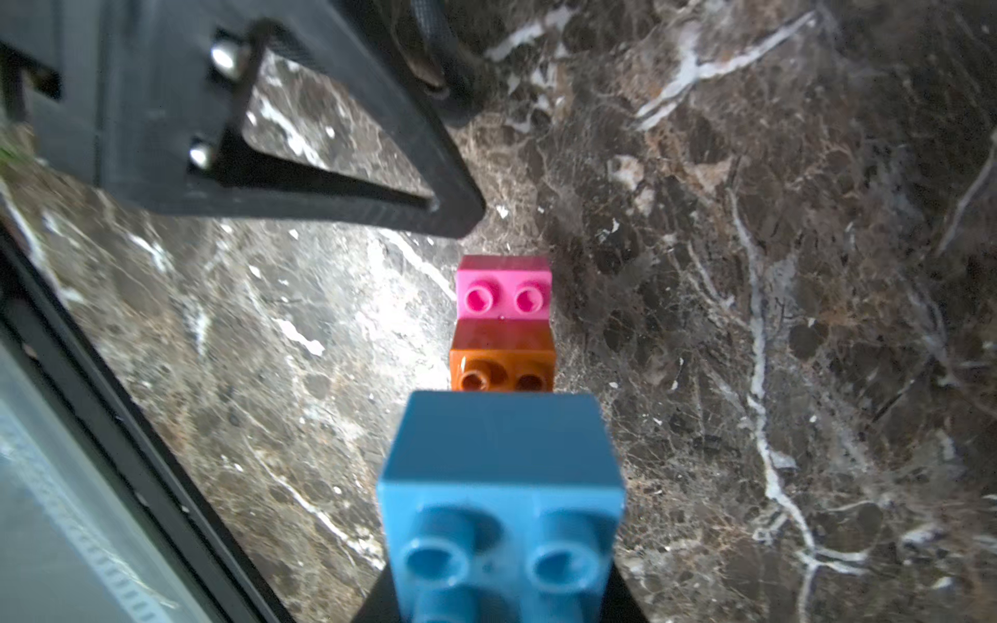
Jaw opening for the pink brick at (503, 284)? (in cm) 2.0 centimeters
